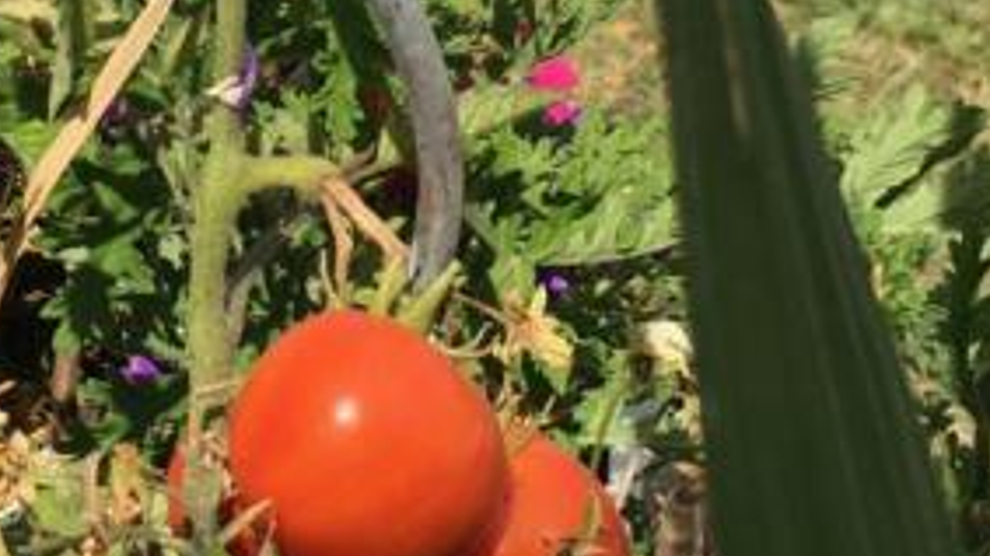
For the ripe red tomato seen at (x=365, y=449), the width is 6 cm.
